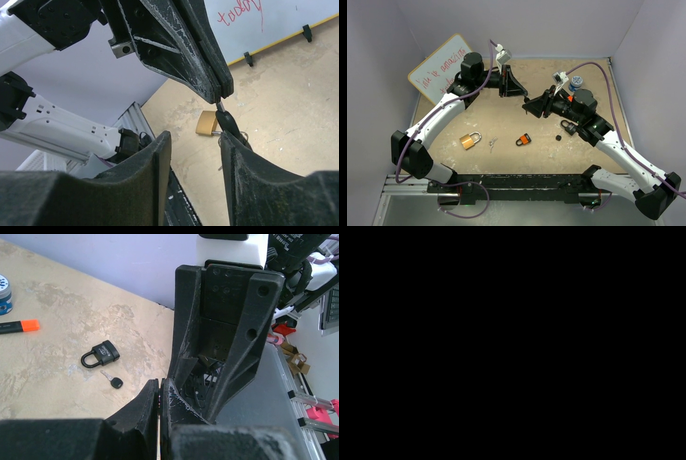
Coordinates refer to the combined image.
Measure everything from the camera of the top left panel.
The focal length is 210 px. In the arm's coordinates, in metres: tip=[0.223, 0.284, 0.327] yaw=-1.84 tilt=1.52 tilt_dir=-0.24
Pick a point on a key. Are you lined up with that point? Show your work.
Key: at (226, 121)
Spot straight below the gripper: (298, 209)
Gap right in the image: about 0.023 m, after correcting for the viewing angle (in raw pixels, the point is left of the landing spot)
Gap up in the image: about 0.003 m
Image right, in the arm's axes = (cos(yaw), sin(yaw)) = (cos(-1.84), sin(-1.84)) = (-0.266, -0.964)
Image up, in the arm's axes = (-sin(yaw), cos(yaw)) = (0.964, -0.266)
Move = gap right * image right + gap up * image up = 0.023 * (-0.266, -0.964) + 0.003 * (0.964, -0.266) = (-0.003, -0.023) m
Target = tip + move = (0.223, 0.284) + (-0.003, -0.023) = (0.220, 0.261) m
Distance to move = sqrt((-0.003)^2 + (-0.023)^2) = 0.023 m
Lined up (within 0.02 m)? 0.023 >= 0.02, so no
